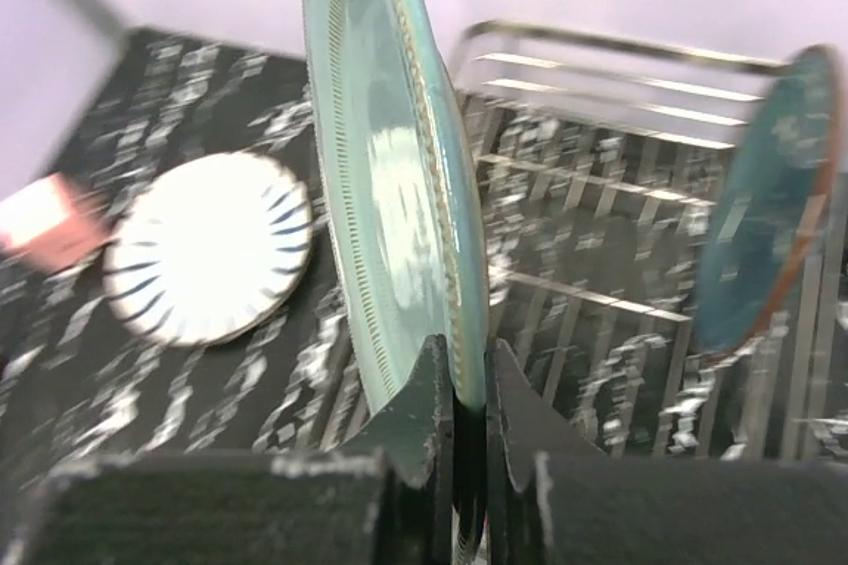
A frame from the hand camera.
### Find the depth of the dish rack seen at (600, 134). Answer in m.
roughly 0.561 m

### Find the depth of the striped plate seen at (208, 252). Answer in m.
roughly 0.564 m

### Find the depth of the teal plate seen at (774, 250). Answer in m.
roughly 0.312 m

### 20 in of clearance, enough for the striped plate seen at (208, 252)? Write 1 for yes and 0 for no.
1

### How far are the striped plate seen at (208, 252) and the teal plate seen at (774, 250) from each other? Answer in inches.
roughly 19.5 in

